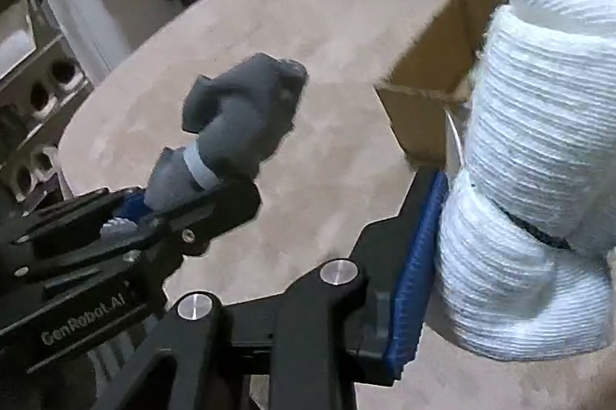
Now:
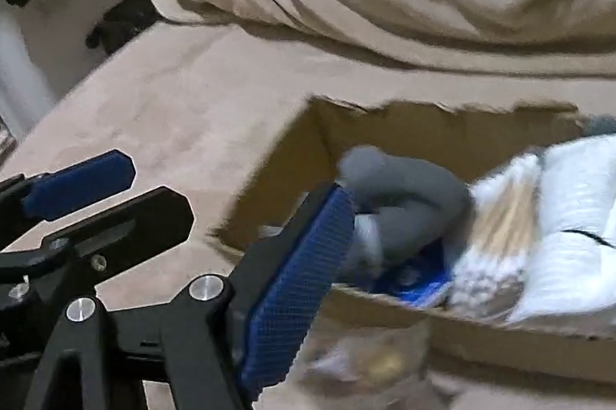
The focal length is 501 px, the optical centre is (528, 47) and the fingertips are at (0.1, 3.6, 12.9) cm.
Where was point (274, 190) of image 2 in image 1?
[418, 67]
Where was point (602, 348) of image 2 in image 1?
out of view
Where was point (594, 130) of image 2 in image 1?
out of view
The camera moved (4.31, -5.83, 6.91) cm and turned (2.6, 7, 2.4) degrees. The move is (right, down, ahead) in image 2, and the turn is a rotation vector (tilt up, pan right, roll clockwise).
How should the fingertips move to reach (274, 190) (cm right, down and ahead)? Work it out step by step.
In image 1: (418, 67)
Lens distortion: too large to triangulate
Depth by eye ≈ 26.5 cm
Right of the camera ≈ -15.3 cm
Down from the camera ≈ 8.6 cm
From the fingertips = (right, down, depth) − fingertips = (-15.3, 8.6, 26.5) − (0.1, 3.6, 12.9) = (-15.4, 5.0, 13.6) cm
Would the fingertips close on that exact spot? no
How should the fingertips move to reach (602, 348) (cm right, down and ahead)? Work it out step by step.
In image 1: out of view, so can't triangulate
Depth by eye ≈ 16.0 cm
Right of the camera ≈ 2.8 cm
Down from the camera ≈ 11.2 cm
From the fingertips = (right, down, depth) − fingertips = (2.8, 11.2, 16.0) − (0.1, 3.6, 12.9) = (2.7, 7.6, 3.1) cm
Would the fingertips close on that exact spot? no
